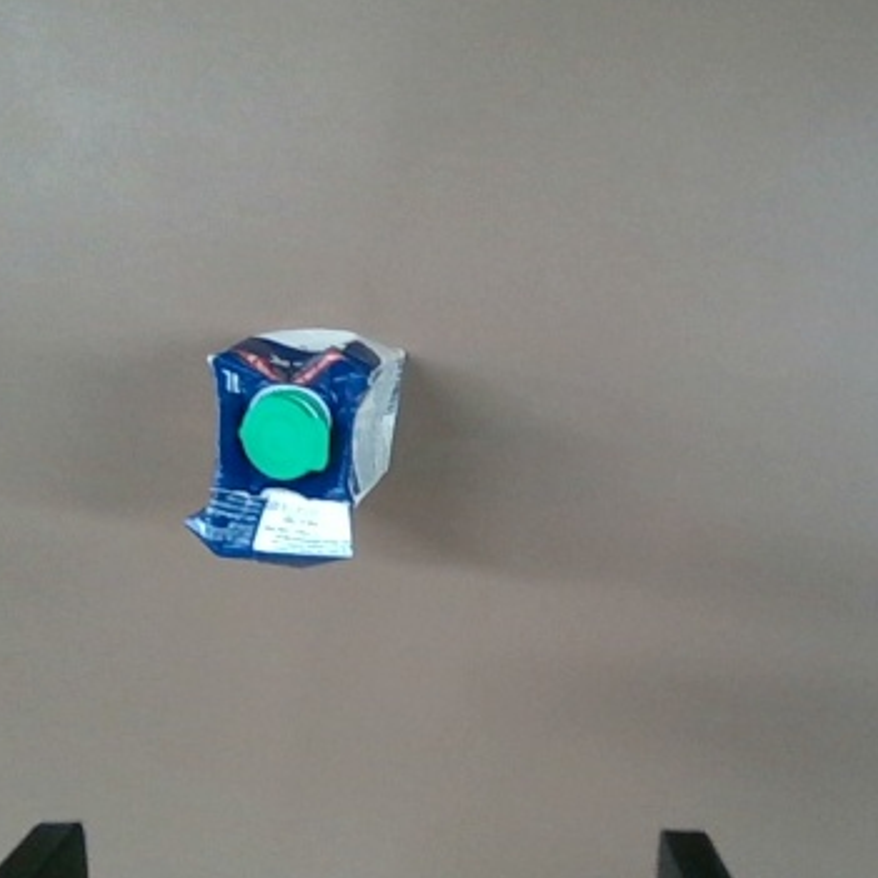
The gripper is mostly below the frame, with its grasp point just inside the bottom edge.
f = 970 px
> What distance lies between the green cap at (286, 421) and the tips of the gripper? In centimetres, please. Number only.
22.3
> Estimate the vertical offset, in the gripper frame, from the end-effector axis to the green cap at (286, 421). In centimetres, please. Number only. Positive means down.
-6.6
